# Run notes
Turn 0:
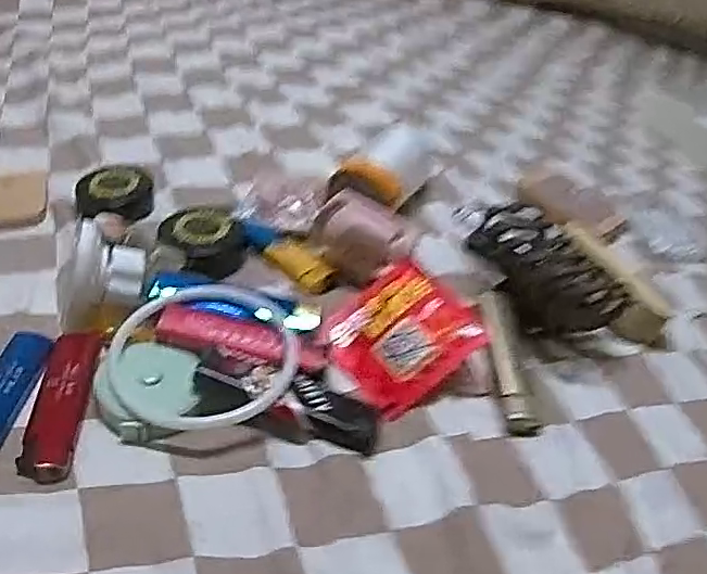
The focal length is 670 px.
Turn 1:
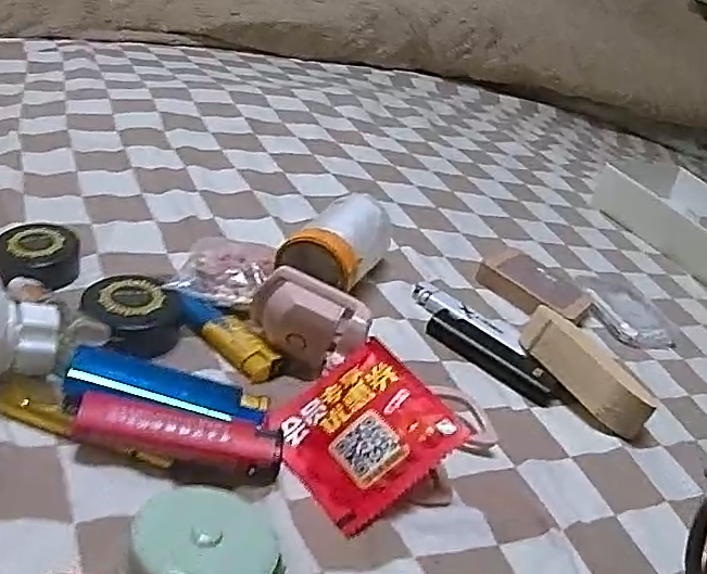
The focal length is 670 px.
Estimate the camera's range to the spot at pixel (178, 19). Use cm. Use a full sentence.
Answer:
The estimated depth of the spot at pixel (178, 19) from the camera is 80.9 cm.
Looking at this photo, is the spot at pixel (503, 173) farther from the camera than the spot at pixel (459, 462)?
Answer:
Yes.
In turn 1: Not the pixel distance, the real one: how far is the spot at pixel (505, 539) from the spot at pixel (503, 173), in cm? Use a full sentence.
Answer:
The spot at pixel (505, 539) and the spot at pixel (503, 173) sit about 49.4 cm from each other.
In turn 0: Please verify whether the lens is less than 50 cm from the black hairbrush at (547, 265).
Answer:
Yes.
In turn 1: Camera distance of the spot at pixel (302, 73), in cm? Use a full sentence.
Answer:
The spot at pixel (302, 73) lies at roughly 81.0 cm from the camera.
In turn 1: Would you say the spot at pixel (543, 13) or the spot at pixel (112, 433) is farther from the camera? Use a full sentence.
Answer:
Checking the spot at pixel (543, 13) against the spot at pixel (112, 433), the farther from the camera turns out to be the spot at pixel (543, 13).
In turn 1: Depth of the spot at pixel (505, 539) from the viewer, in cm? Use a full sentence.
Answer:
The depth of the spot at pixel (505, 539) is 24.8 cm.
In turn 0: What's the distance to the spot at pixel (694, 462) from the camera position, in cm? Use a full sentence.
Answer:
The spot at pixel (694, 462) appears at a camera distance of 30.5 cm.
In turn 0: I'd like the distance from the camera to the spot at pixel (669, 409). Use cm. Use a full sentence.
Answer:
From the lens, the spot at pixel (669, 409) is about 33.4 cm away.
